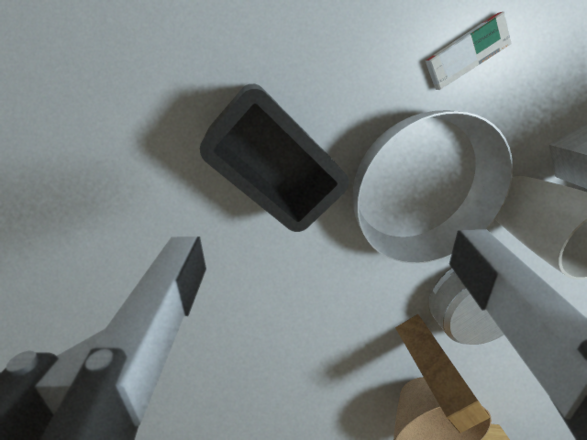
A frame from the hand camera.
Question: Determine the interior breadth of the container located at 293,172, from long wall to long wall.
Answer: 3.8 centimeters

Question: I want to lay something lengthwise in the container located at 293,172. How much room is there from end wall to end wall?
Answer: 7.3 centimeters

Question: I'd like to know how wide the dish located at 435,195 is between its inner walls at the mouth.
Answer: 11.8 centimeters

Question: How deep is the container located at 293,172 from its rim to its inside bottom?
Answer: 3.7 centimeters

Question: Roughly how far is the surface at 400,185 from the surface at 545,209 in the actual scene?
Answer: 10.1 centimeters

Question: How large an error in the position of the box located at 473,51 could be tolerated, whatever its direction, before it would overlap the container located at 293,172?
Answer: 9.0 centimeters

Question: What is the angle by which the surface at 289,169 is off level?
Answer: 0°

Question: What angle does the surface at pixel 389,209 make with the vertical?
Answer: 90°

